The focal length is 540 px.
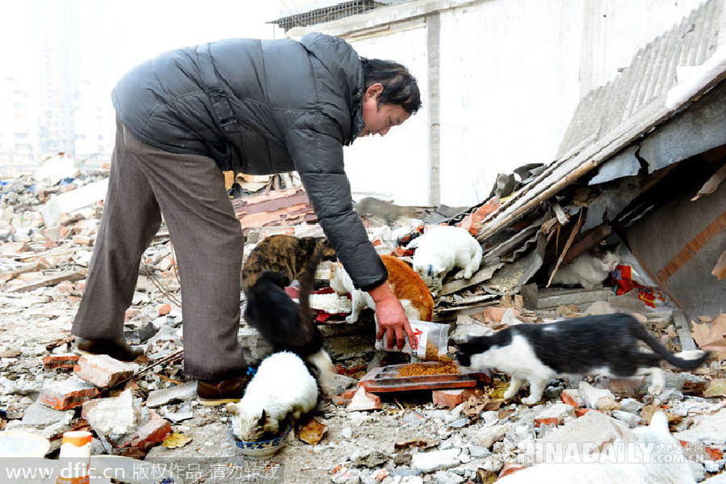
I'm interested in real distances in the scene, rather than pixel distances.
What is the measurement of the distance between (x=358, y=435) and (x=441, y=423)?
44 cm

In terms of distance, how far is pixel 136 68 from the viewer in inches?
113

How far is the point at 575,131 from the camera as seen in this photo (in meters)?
6.90

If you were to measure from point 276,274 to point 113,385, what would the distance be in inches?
52.7

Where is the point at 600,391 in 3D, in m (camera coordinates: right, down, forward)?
(1.22, 0.77, 2.75)

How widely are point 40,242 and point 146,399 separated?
24.9ft

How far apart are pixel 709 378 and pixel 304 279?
7.94 ft

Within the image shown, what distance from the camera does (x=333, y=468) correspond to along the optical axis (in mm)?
2531

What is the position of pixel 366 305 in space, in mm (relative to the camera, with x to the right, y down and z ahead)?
(24, 483, 4070)

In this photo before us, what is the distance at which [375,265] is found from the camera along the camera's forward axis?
111 inches

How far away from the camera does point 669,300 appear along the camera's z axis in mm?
4480

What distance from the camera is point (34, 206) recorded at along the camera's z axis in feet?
38.6

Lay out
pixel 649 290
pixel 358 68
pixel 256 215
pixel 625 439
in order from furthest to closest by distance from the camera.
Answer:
1. pixel 256 215
2. pixel 649 290
3. pixel 358 68
4. pixel 625 439

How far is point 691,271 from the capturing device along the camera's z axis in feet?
13.8

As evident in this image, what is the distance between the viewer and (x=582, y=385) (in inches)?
115

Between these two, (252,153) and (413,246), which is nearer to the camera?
(252,153)

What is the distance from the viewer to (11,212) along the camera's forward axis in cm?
1140

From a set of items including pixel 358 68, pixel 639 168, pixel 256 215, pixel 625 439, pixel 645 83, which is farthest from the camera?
pixel 256 215

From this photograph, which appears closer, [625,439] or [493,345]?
[625,439]

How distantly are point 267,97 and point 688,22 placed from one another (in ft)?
17.7

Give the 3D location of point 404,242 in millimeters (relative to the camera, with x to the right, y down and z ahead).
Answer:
(440, 9, 5742)

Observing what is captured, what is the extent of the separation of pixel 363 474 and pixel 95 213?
31.1 feet

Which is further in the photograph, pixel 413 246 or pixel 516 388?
pixel 413 246
